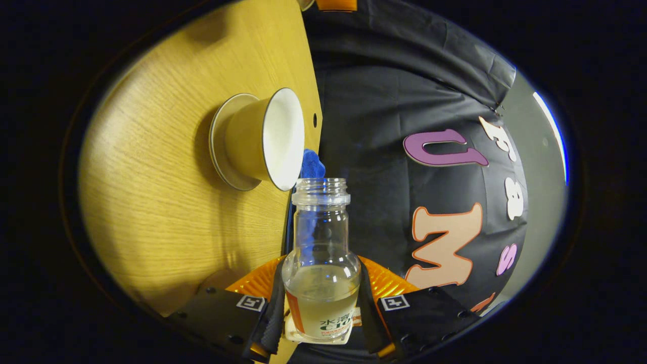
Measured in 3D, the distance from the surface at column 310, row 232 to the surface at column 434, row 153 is 554 millimeters.
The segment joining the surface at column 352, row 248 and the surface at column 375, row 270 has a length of 362 millimeters.
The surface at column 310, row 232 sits 97 millimeters from the camera.
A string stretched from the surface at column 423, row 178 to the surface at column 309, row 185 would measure 482 millimeters.
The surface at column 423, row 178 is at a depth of 430 millimeters.
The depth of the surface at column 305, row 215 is 96 millimeters.
